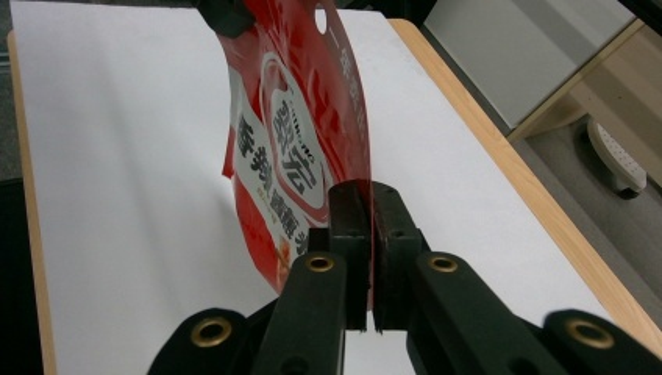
Operator: The packet at (x=292, y=147) and the surface at (x=452, y=217): which is further from the camera? Answer in a sentence.
Robot: The surface at (x=452, y=217) is the more distant one.
Operator: Tell me: the surface at (x=175, y=172) or the surface at (x=158, y=267), which is nearer the camera? Tell me briefly.
Robot: Going with the surface at (x=158, y=267).
Operator: Which one's further back, the surface at (x=475, y=216) or the surface at (x=363, y=208)? Answer in a sentence.
Robot: The surface at (x=475, y=216) is deeper.
Operator: Give the depth of the surface at (x=178, y=114) relative to the camera. Answer in centimeters. Answer in a sentence.
Robot: Its depth is about 35.6 cm.
Operator: Depth to the surface at (x=138, y=236), please. Answer in centimeters. Tell me briefly.
Robot: Somewhere near 28.0 cm.
Operator: Length of the straight line joining the packet at (x=292, y=147) and the surface at (x=475, y=216) (centimeters)? Tell me briefly.
Robot: Approximately 32.9 cm.
